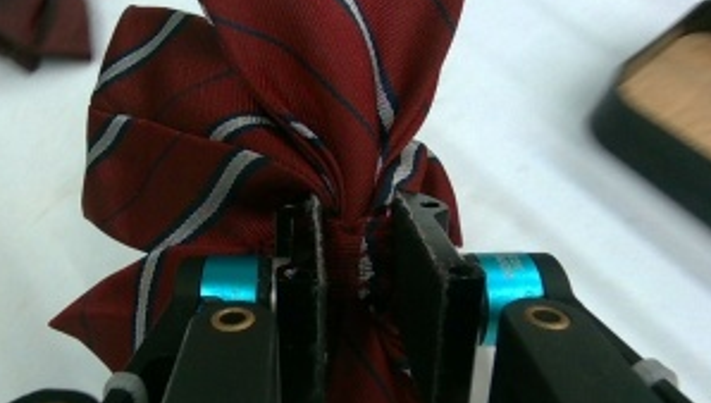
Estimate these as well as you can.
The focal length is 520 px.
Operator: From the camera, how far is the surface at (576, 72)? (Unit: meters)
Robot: 0.274 m
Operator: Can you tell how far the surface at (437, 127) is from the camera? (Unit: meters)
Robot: 0.249 m
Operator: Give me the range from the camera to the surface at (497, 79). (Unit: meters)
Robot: 0.268 m
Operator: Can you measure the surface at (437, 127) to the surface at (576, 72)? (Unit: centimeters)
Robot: 8.2 cm
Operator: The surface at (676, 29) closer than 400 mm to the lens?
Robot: Yes
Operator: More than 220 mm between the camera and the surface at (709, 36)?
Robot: Yes
